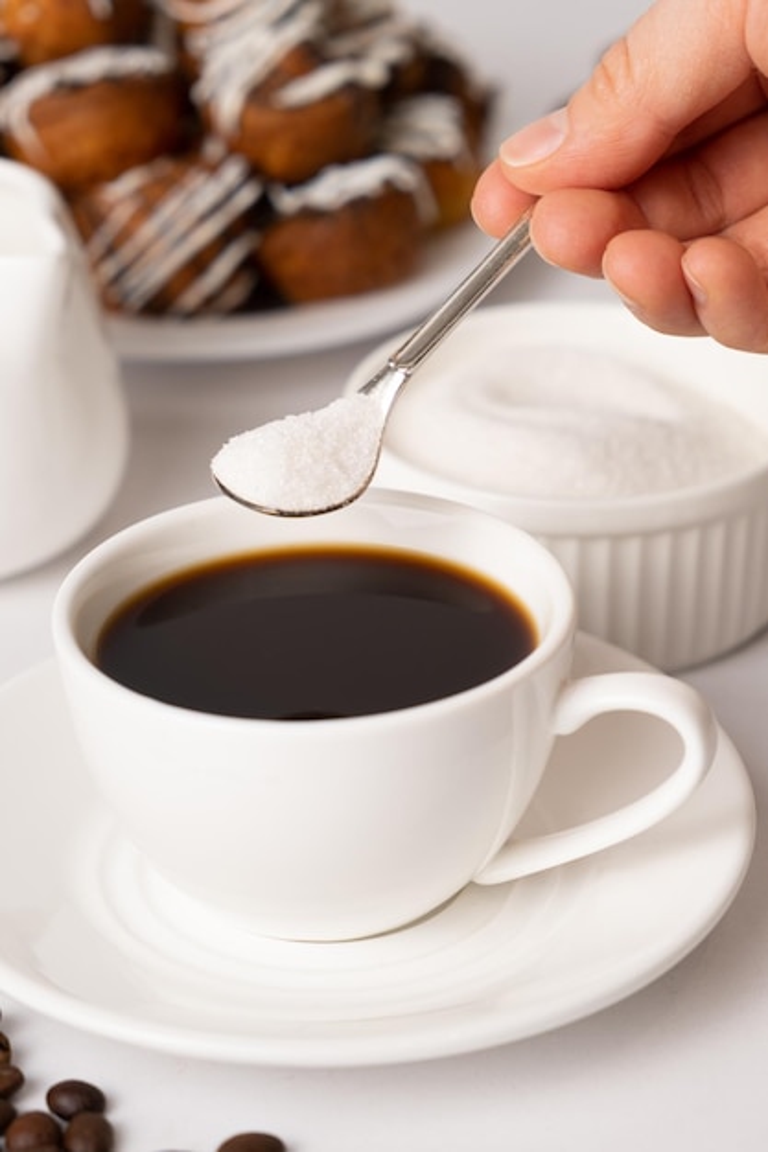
Give me the direct distance from the cup rim at (218, 503) to the cup handle at (638, 810). I need it in centimeters.
Close to 9.3 centimetres.
What's the white coffee cup's width in centimeters?
roughly 7.3 centimetres
What's the actual width across the cup handle at (638, 810) in centimeters?
About 2.5 centimetres, judging by the image.
Which is bigger, the cup rim at (218, 503) or the cup handle at (638, 810)?
The cup rim, by longest dimension.
Estimate, in the real 3D scene, the distance from the white coffee cup at (352, 771) to the metal spoon at (330, 435). I need it in centimeters.
Around 7.1 centimetres, point to point.
